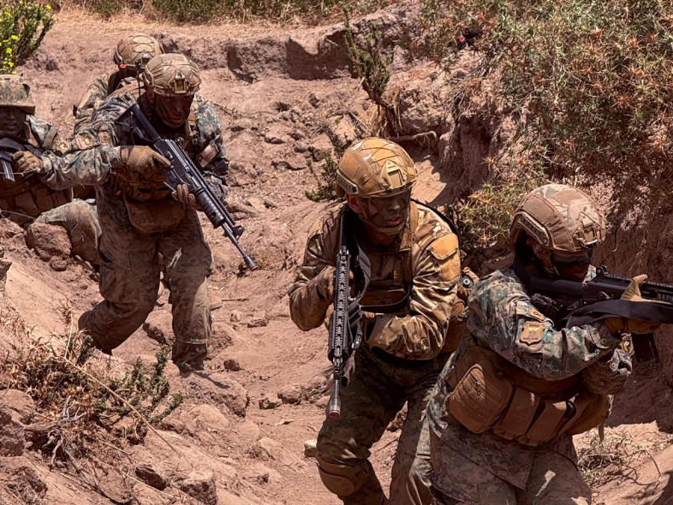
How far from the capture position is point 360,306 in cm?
534

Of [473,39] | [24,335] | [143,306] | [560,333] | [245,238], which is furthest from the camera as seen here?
[245,238]

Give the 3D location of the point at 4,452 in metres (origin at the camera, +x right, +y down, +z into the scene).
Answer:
(-1.48, 0.89, 5.18)

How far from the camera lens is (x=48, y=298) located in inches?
374

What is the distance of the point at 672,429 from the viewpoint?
6.14 meters

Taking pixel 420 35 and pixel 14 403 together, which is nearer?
pixel 14 403

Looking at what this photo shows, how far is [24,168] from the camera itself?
1029cm

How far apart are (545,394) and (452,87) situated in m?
6.85

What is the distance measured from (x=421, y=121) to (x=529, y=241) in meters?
6.78

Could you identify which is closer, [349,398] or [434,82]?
[349,398]

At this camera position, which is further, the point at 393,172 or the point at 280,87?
the point at 280,87

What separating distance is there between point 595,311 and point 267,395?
497 centimetres

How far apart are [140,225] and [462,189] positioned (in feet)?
10.5

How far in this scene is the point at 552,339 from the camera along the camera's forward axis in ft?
14.0

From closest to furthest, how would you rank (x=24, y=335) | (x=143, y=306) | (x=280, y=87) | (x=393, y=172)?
(x=393, y=172)
(x=24, y=335)
(x=143, y=306)
(x=280, y=87)

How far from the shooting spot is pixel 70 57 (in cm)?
1531

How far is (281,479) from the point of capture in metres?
7.25

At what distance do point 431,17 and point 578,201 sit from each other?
5.29 m

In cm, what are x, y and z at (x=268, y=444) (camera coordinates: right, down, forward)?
(-45, 127, 764)

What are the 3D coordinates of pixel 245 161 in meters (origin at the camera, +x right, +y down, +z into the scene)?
(-1.08, -1.08, 13.73)

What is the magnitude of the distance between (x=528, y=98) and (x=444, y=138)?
126 inches

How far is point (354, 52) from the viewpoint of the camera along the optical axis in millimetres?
12709

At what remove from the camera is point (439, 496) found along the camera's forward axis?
190 inches
